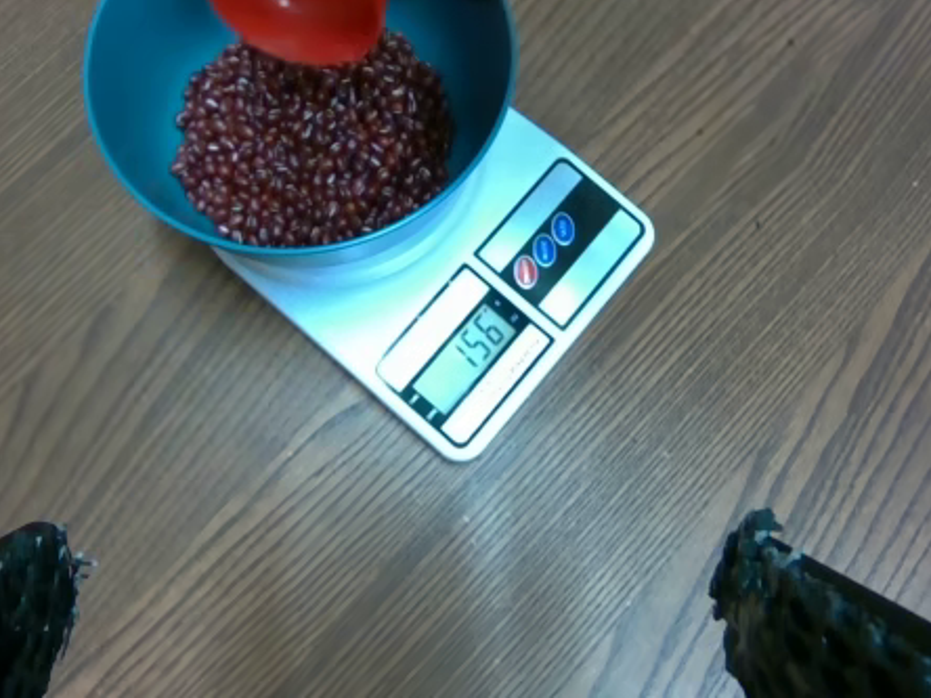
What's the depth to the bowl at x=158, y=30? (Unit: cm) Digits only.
29.4

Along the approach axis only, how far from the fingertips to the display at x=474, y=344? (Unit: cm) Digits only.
20.7

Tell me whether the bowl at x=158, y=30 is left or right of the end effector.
left

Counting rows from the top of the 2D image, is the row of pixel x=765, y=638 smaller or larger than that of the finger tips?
larger

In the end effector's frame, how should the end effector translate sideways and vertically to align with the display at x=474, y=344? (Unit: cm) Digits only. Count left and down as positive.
(-3.3, 7.5)

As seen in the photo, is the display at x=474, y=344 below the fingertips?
no

